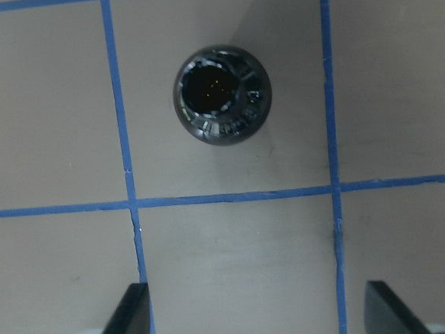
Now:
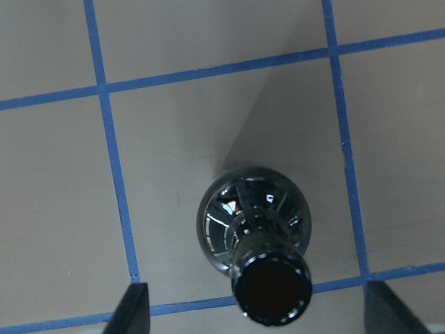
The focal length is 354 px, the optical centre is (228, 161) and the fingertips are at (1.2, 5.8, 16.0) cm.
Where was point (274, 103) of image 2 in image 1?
[263, 16]
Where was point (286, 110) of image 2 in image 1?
[274, 24]
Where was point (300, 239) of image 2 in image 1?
[257, 112]
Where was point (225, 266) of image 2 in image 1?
[201, 130]
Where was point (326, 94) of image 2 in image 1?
[313, 10]
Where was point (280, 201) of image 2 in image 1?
[247, 75]
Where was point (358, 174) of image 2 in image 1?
[337, 90]
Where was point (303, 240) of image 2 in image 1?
[260, 114]
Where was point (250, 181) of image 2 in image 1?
[223, 54]
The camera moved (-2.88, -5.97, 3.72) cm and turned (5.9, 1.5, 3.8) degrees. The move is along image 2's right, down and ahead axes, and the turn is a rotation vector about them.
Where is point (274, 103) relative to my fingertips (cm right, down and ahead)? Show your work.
Match in image 1: (263, 16)
Lens distortion: small
With the camera's turn undone = (263, 16) rotated by (-5.9, -1.5, -3.8) degrees = (244, 56)
Shift in y = 56 - 103 = -47 px
Pixels from centre = 56 - 161 = -105 px
Depth = (focal length × move down - pixels from centre × move ahead) / shift = (354 × (-5.97) - (-105) × 3.72) / (-47) = (-2113.38 - (-390.6)) / (-47) = -1722.78 / (-47) = 36.7 cm
Right of the camera = (x - centre x) × depth / focal length = (274 - 228) × 36.7 / 354 = 4.8 cm
Down from the camera = (y - centre y) × depth / focal length = (103 - 161) × 36.7 / 354 = -6.0 cm
Offset = (right, down, depth) - fingertips = (4.8, -6.0, 36.7) - (1.2, 5.8, 16.0) = (3.6, -11.8, 20.7) cm
Would closing now pinch that exact spot? no
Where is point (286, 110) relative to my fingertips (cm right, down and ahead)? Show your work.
Match in image 1: (274, 24)
Lens distortion: small
With the camera's turn undone = (274, 24) rotated by (-5.9, -1.5, -3.8) degrees = (256, 62)
Shift in y = 62 - 110 = -48 px
Pixels from centre = 62 - 161 = -99 px
Depth = (focal length × move down - pixels from centre × move ahead) / shift = (354 × (-5.97) - (-99) × 3.72) / (-48) = (-2113.38 - (-368.28)) / (-48) = -1745.1 / (-48) = 36.4 cm
Right of the camera = (x - centre x) × depth / focal length = (286 - 228) × 36.4 / 354 = 6.0 cm
Down from the camera = (y - centre y) × depth / focal length = (110 - 161) × 36.4 / 354 = -5.2 cm
Offset = (right, down, depth) - fingertips = (6.0, -5.2, 36.4) - (1.2, 5.8, 16.0) = (4.8, -11.0, 20.4) cm
Would closing now pinch that exact spot? no
